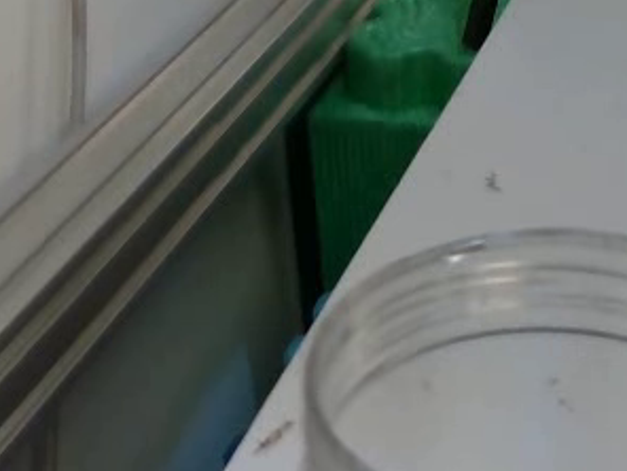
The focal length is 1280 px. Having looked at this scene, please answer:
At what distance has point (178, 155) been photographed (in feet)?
2.055

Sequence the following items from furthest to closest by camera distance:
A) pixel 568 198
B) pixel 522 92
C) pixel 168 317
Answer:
1. pixel 168 317
2. pixel 522 92
3. pixel 568 198

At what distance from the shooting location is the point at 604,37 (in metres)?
0.653

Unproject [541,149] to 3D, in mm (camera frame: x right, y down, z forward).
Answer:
(99, -37, 564)

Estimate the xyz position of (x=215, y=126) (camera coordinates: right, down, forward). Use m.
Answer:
(-0.051, -0.056, 0.665)

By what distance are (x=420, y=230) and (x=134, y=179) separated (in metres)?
0.151

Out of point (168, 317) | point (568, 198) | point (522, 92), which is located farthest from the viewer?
point (168, 317)

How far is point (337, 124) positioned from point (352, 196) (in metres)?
0.051

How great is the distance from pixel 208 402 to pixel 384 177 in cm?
21.2

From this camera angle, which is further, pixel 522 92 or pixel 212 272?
pixel 212 272

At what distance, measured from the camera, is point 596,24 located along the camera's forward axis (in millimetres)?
666

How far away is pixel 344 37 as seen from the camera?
0.821 metres

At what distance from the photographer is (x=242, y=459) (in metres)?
0.405

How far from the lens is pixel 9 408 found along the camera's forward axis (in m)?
0.504

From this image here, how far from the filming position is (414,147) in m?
0.797

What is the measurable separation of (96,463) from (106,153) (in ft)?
0.708

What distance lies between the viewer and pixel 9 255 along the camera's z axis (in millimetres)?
549

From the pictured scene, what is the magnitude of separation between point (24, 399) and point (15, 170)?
0.158 m

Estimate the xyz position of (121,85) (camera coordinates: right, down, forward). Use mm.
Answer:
(-105, -82, 709)

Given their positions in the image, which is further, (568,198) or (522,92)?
(522,92)

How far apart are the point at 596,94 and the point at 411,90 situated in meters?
0.206

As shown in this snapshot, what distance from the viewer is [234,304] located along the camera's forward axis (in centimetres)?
91.8
